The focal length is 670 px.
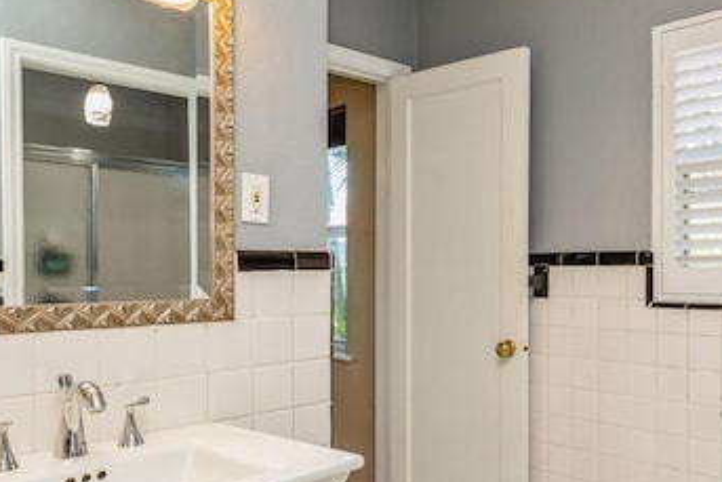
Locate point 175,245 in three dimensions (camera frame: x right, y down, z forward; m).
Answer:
(-0.43, 0.01, 1.71)

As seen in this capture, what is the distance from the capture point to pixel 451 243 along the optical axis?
274 cm

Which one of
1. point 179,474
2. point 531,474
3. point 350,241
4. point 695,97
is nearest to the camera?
point 179,474

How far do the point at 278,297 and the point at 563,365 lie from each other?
1215mm

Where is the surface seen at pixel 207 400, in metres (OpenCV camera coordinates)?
(-0.36, 0.39, 1.70)

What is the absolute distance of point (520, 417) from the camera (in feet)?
8.15

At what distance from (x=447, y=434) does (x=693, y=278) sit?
4.00ft

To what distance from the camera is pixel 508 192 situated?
252 cm

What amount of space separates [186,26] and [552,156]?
1.41 m

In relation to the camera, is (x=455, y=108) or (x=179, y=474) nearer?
(x=179, y=474)

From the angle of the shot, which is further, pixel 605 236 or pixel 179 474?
pixel 605 236

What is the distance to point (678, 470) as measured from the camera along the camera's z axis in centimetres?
209

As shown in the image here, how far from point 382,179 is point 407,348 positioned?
2.58ft

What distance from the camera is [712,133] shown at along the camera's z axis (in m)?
2.04

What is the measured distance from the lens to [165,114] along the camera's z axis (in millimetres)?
1712

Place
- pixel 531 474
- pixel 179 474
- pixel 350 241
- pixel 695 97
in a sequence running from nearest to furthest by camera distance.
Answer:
pixel 179 474 < pixel 695 97 < pixel 531 474 < pixel 350 241

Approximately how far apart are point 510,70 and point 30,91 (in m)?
1.62

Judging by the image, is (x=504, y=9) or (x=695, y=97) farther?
(x=504, y=9)

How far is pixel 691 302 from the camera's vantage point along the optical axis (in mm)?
2075

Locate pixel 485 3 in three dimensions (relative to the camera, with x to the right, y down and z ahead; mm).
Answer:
(533, -1003, 2835)

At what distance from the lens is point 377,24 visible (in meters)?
3.02

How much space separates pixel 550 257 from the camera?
99.9 inches

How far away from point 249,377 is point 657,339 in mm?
1353
